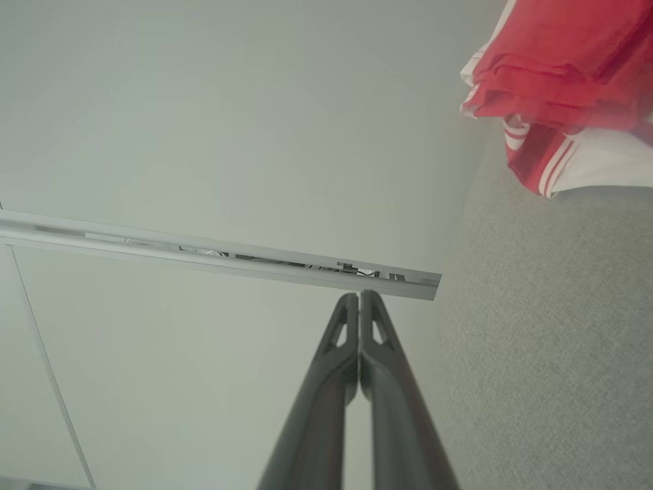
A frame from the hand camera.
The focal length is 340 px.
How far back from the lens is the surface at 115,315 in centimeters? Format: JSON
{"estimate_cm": 71.5}

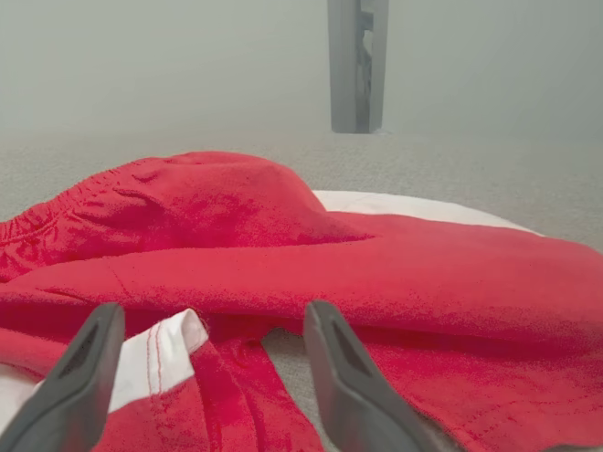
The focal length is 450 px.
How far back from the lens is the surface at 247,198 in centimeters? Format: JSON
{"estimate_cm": 23.5}

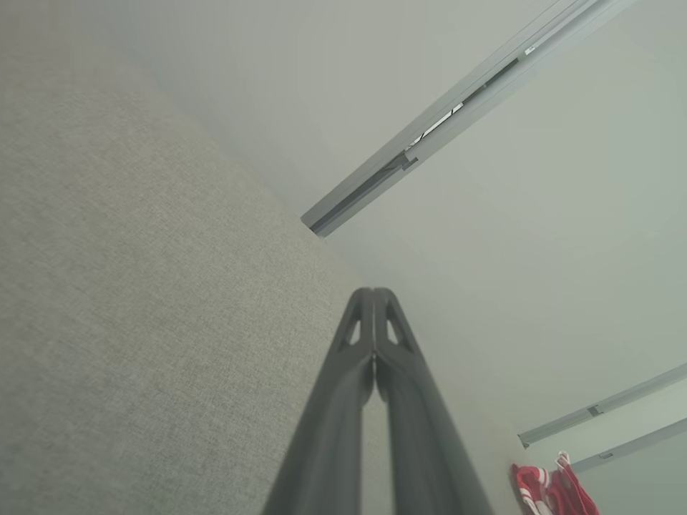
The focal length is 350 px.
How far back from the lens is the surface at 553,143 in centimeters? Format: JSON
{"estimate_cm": 59.4}

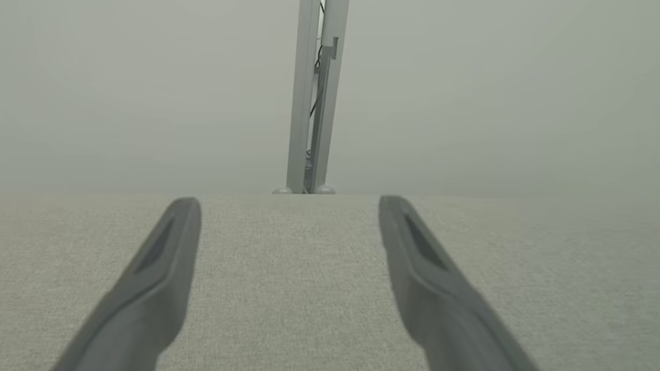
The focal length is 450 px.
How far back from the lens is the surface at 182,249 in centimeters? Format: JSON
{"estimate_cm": 8.7}

